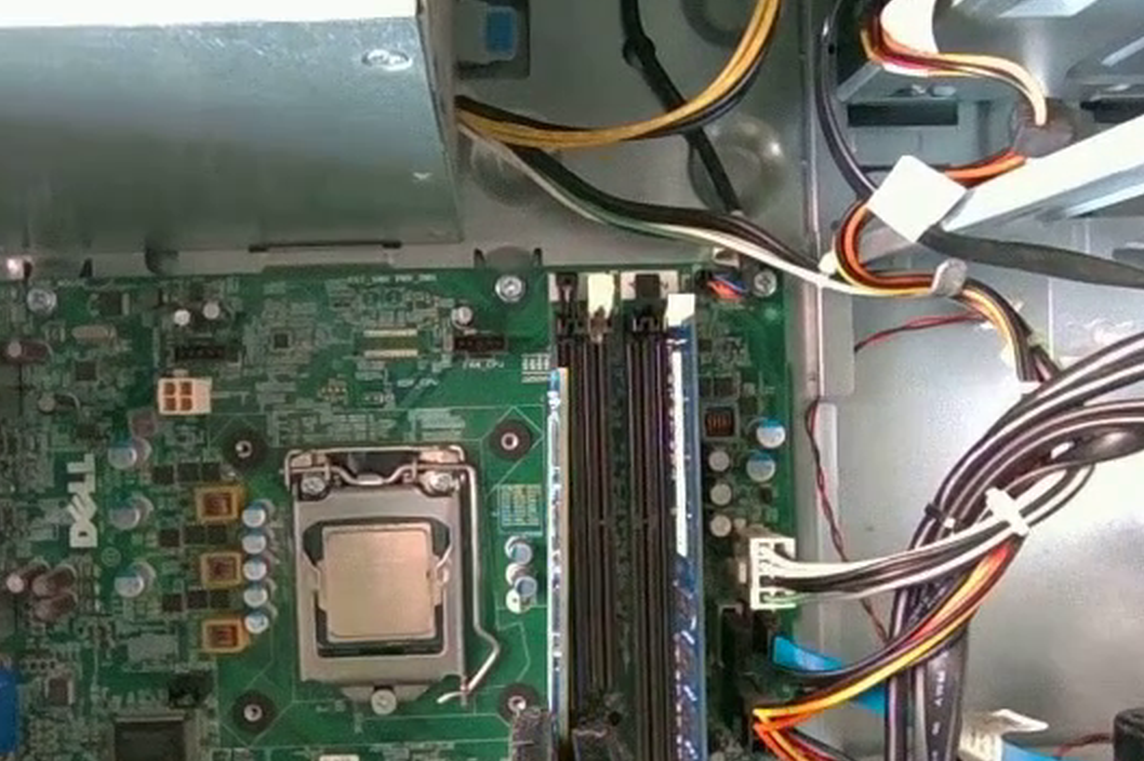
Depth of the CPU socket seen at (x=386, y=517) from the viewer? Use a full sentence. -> The CPU socket seen at (x=386, y=517) lies at roughly 9.4 inches from the camera.
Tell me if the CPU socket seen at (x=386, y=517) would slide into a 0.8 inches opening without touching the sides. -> nope
